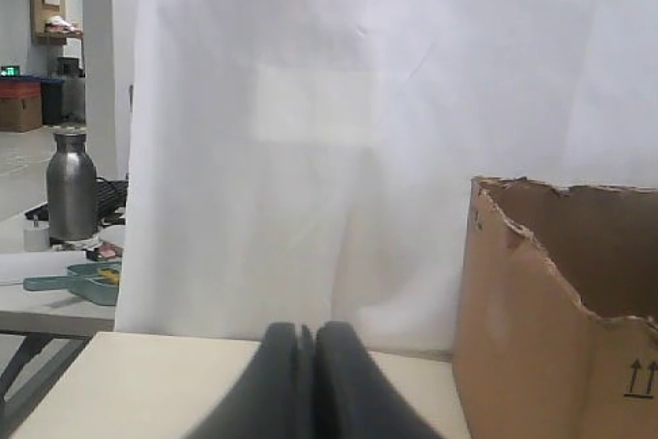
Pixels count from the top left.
* **the metal bottle depth:** 41.6 in.
* **the metal bottle longest visible dimension:** 7.0 in.
